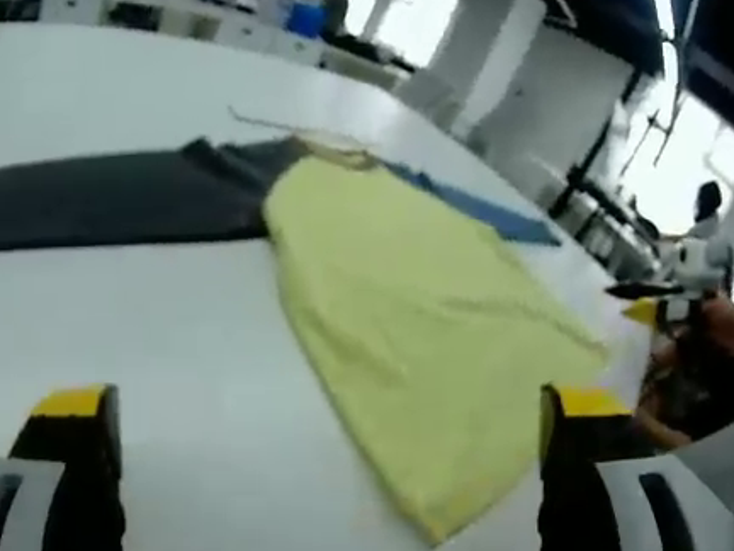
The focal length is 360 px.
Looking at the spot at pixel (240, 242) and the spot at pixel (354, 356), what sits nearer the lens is the spot at pixel (354, 356).
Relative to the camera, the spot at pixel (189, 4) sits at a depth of 1752 mm.
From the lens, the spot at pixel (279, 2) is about 2161 mm away.
